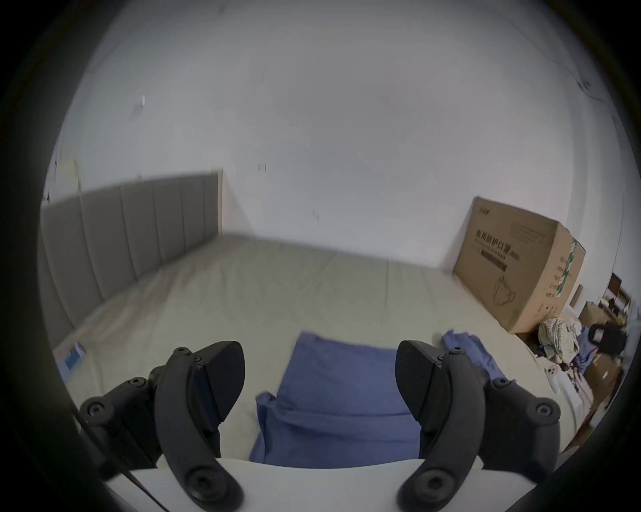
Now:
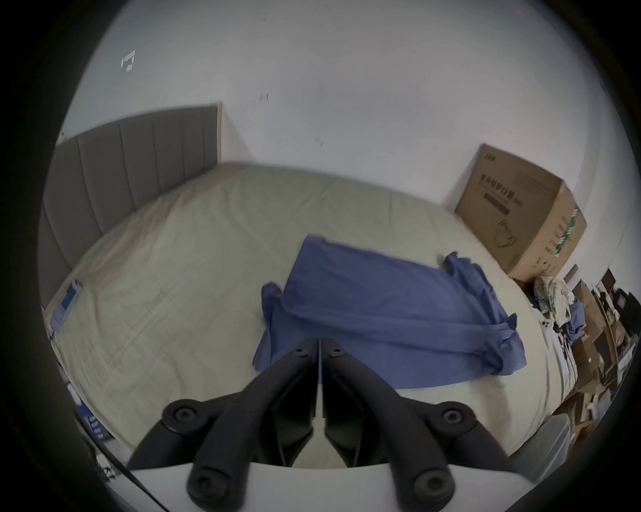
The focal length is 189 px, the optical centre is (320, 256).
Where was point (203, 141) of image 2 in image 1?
[203, 211]
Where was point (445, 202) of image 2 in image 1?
[443, 264]
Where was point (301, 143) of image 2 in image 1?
[298, 218]
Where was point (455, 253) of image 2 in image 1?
[451, 331]
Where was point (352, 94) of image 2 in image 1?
[347, 165]
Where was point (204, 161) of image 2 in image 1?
[204, 231]
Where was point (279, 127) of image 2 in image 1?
[277, 201]
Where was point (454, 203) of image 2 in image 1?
[451, 263]
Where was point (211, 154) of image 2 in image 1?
[212, 224]
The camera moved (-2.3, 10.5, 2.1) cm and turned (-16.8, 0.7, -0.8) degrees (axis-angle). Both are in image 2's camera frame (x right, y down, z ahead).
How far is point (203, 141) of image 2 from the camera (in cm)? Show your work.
Same point in image 1: (203, 211)
Lens distortion: too large to triangulate
Estimated depth ≈ 72.3 cm
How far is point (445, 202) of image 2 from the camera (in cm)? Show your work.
Same point in image 1: (443, 264)
Lens distortion: too large to triangulate
Estimated depth ≈ 100.4 cm
